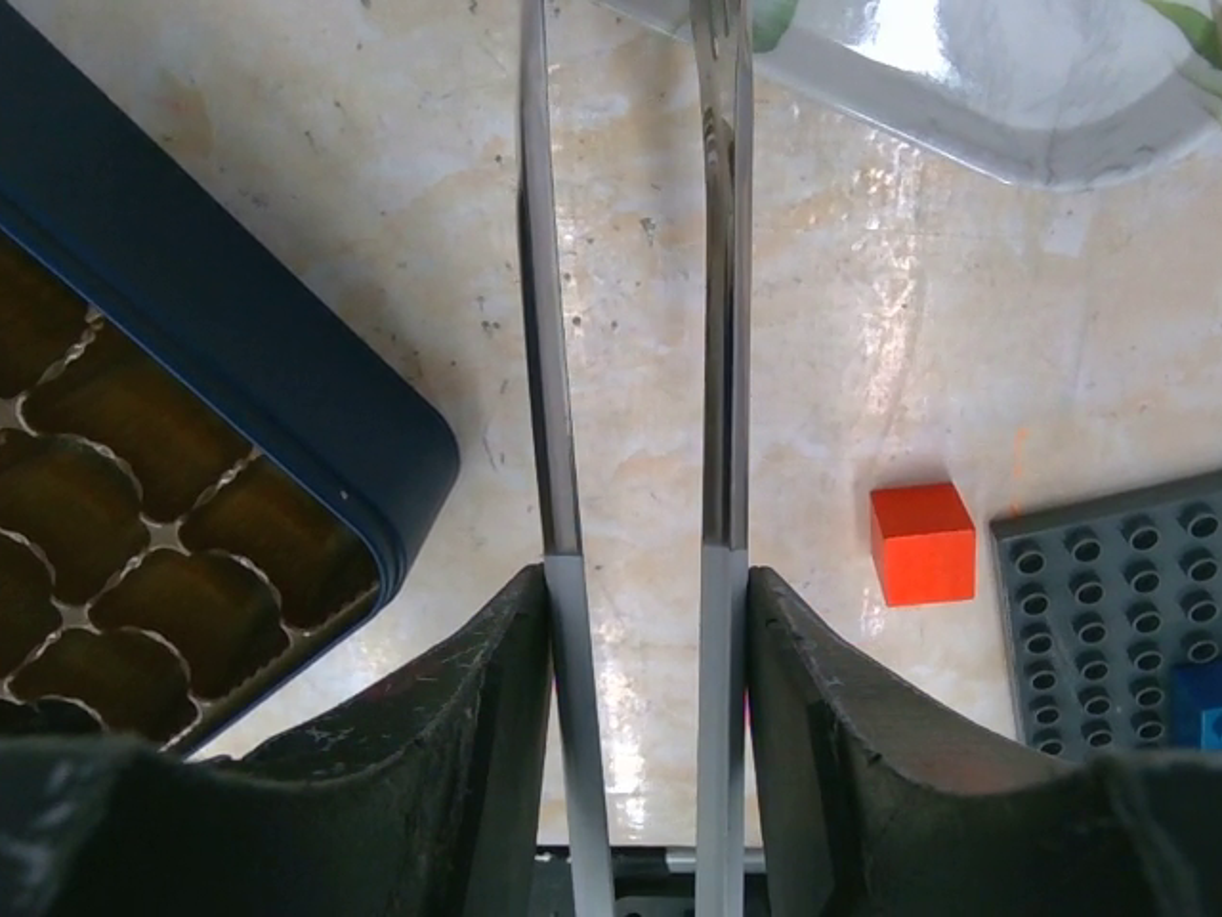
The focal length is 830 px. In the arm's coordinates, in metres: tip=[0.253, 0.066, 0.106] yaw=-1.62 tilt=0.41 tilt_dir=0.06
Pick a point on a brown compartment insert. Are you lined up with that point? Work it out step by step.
Brown compartment insert: at (115, 400)
Spot straight below the gripper: (673, 386)
Offset right in the image ≈ -0.140 m
Offset up in the image ≈ 0.005 m
Image right, in the arm's axes = (cos(yaw), sin(yaw)) = (cos(-1.62), sin(-1.62)) = (-0.049, -0.999)
Image up, in the arm's axes = (-sin(yaw), cos(yaw)) = (0.999, -0.049)
Move = offset right * image right + offset up * image up = -0.140 * (-0.049, -0.999) + 0.005 * (0.999, -0.049) = (0.012, 0.140) m
Target = tip + move = (0.253, 0.066) + (0.012, 0.140) = (0.265, 0.206) m
Distance to move = sqrt(0.012^2 + 0.140^2) = 0.141 m
Lined up (within 0.02 m)? 0.141 >= 0.02, so no
